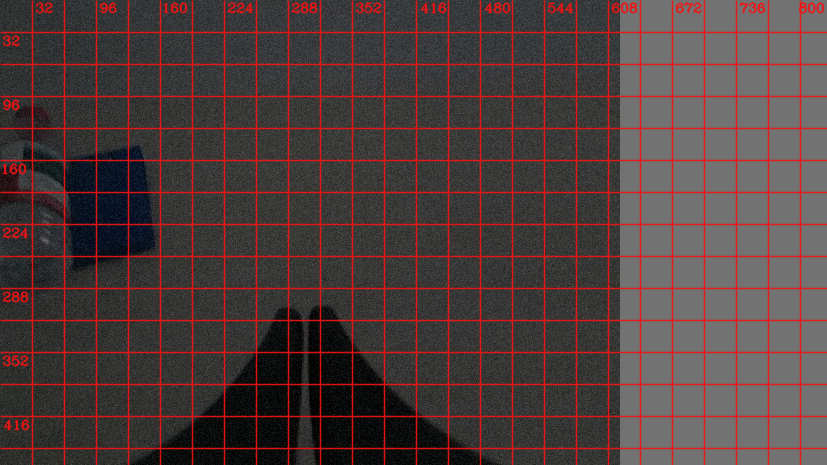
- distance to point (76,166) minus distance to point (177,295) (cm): 13
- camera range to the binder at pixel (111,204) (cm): 45
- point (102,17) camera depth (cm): 60
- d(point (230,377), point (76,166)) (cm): 31
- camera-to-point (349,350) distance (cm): 9
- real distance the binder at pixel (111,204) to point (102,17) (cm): 29
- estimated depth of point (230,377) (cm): 31
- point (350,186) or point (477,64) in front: point (350,186)
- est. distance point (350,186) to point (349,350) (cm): 38
